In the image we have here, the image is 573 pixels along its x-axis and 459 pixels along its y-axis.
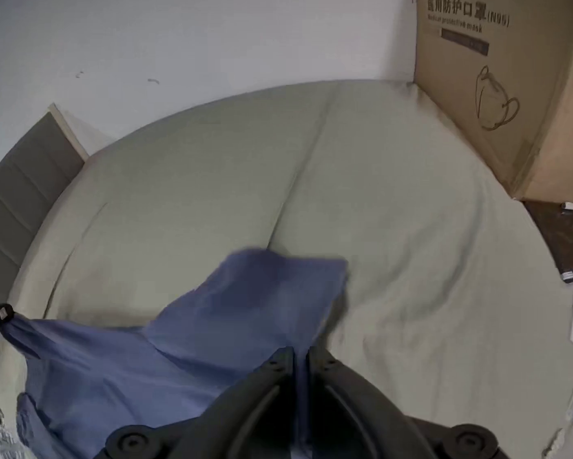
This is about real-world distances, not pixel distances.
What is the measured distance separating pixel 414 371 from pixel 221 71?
3.033 feet

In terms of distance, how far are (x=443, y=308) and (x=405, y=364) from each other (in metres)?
0.074

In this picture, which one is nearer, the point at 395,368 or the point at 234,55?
the point at 395,368

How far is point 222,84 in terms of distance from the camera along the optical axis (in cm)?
71.8

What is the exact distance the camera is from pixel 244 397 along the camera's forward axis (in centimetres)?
6.1

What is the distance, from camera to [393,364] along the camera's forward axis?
0.177 metres

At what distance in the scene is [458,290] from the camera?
0.670 ft

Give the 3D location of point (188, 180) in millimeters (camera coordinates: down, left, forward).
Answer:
(-98, 193, 427)

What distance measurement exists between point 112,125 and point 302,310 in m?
1.148

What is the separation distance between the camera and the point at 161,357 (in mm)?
198

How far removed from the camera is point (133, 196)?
1.489 feet

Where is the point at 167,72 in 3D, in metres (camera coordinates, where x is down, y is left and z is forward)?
(-0.583, 0.436, 0.663)

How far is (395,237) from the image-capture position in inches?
10.34

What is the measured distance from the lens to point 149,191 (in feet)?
1.456

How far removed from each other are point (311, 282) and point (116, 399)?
0.968ft

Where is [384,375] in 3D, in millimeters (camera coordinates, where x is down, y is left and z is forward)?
(134, -91, 173)

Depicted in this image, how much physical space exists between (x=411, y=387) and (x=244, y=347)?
0.162 m

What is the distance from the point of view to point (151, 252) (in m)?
0.328

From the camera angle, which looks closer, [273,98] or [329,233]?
[329,233]

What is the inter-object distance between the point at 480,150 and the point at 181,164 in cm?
63.7

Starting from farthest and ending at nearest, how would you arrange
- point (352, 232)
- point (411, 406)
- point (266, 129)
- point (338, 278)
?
point (266, 129) → point (352, 232) → point (338, 278) → point (411, 406)

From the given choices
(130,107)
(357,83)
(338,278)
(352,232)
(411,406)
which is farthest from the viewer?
(130,107)

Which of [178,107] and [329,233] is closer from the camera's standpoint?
[329,233]
